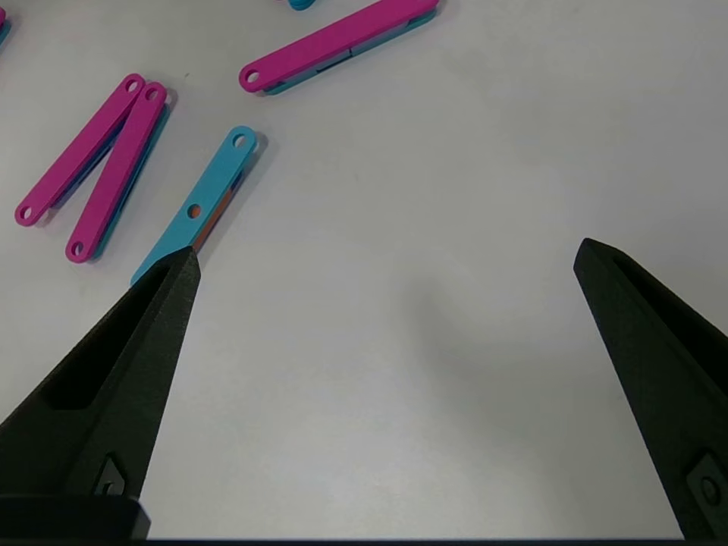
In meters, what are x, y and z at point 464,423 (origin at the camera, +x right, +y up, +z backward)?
(0.047, -0.070, -0.230)

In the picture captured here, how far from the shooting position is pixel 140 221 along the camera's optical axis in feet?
1.023

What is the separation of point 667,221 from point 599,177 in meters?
0.037

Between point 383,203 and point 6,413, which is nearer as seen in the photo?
point 383,203

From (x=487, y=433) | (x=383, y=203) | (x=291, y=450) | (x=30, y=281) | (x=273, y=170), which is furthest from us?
(x=30, y=281)

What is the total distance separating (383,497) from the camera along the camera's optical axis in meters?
0.230

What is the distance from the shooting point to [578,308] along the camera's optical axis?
233 mm

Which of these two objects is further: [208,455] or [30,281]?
[30,281]

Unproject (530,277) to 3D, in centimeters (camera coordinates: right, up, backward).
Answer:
(8.1, -0.2, -24.2)

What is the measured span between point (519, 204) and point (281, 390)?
0.156 m

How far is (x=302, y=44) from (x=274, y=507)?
26.2 centimetres

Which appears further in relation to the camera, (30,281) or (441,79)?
(30,281)

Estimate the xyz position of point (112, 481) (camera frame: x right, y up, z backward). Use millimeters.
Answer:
(-40, -33, -77)

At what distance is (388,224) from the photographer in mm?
268

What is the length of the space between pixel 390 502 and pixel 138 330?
0.580 feet

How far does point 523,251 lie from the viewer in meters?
0.247

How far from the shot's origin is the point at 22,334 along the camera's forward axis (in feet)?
1.026

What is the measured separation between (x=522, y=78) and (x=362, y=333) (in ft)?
0.537

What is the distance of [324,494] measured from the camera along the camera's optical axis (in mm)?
237

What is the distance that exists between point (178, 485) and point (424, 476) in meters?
0.131

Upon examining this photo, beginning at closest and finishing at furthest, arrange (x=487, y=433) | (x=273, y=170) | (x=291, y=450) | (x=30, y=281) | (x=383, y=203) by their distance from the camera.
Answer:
1. (x=487, y=433)
2. (x=291, y=450)
3. (x=383, y=203)
4. (x=273, y=170)
5. (x=30, y=281)

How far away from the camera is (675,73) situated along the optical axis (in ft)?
0.829

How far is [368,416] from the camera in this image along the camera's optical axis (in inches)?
9.55
